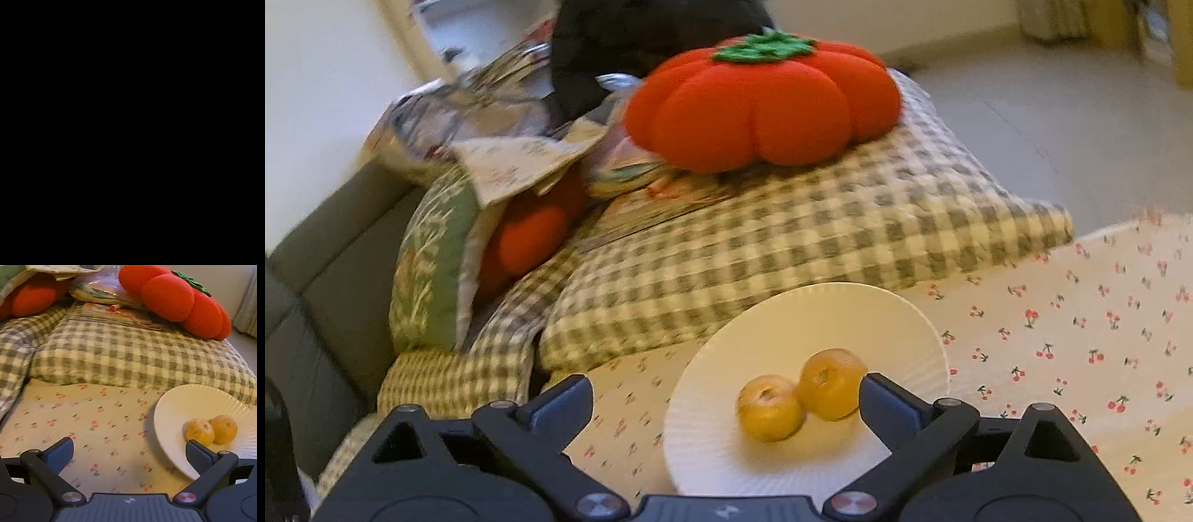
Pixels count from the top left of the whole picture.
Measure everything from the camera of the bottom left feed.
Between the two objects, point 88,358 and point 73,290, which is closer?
point 88,358

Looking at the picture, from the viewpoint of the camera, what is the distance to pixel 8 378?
0.298 metres

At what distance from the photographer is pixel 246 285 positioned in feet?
5.844

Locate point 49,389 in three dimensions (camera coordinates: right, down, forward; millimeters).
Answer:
(-152, -9, 352)

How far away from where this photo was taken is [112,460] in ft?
0.891

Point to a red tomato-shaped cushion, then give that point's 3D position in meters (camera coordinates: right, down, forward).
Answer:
(174, 298), at (0.107, -0.221, 0.404)

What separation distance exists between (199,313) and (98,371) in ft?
0.926

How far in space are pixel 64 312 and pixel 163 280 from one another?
0.328m

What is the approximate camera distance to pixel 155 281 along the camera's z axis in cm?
39.9

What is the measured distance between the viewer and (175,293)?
1.318ft

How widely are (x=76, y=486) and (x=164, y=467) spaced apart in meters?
0.131

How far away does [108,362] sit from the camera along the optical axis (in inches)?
14.42

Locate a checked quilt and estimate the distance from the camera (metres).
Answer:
(125, 351), 0.378 metres

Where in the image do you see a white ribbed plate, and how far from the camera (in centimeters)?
[190,400], 34.5 centimeters

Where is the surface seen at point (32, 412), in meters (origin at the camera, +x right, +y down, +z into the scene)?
(-0.168, 0.033, 0.308)

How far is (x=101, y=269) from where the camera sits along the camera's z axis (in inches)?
19.42

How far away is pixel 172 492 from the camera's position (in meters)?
0.245

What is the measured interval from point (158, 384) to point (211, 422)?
131mm

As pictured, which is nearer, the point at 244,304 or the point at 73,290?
the point at 73,290

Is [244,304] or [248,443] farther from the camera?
[244,304]
